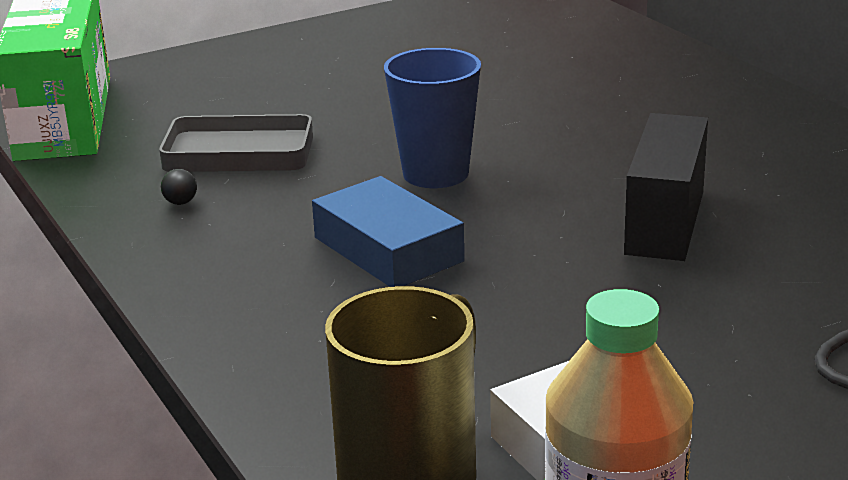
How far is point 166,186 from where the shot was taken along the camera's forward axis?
40.11 inches

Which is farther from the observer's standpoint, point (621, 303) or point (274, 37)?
point (274, 37)

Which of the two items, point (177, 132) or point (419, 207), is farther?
point (177, 132)

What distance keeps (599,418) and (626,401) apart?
1.3 centimetres

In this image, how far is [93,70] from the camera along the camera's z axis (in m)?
1.141

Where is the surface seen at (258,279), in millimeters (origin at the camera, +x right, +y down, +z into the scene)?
(-109, 26, 933)

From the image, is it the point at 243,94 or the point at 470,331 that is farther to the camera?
the point at 243,94

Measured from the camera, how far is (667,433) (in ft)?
1.943

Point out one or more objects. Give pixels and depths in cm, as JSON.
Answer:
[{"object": "mug", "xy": [405, 397], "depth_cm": 67.5}, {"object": "bottle", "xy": [618, 400], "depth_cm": 58.9}]

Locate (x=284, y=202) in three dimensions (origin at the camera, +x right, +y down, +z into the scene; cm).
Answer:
(-10.1, -2.7, 103.1)

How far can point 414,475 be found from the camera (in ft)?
2.287

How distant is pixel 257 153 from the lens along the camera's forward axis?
1073mm

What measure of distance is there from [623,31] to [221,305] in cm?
57.0

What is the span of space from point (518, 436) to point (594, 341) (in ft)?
0.541

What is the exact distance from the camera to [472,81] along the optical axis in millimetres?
1008

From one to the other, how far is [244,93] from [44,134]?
0.187 m

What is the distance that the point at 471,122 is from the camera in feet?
3.380

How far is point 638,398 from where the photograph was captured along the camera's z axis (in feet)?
1.934
